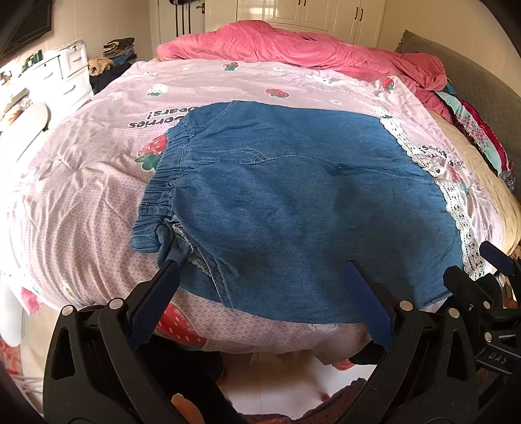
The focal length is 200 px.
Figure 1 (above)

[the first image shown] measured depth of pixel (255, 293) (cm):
14.9
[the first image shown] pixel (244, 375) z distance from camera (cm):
43.5
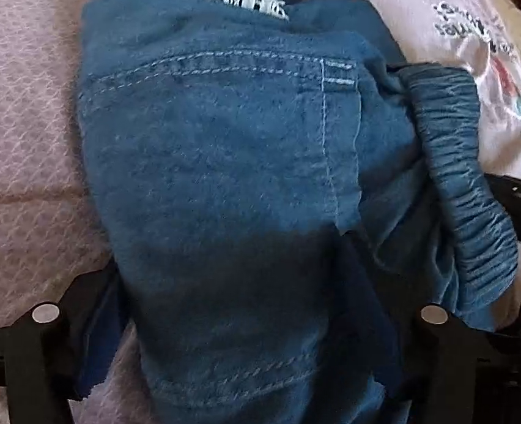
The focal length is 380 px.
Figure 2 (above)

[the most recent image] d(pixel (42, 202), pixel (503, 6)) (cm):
99.1
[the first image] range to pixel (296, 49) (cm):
64.9
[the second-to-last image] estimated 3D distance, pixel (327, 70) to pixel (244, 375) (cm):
103.9
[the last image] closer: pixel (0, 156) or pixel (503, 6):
pixel (0, 156)
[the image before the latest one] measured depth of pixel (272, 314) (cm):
14.7
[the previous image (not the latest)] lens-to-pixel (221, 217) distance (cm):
17.2
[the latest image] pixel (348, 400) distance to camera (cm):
10.1
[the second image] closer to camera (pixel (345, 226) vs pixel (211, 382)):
pixel (211, 382)
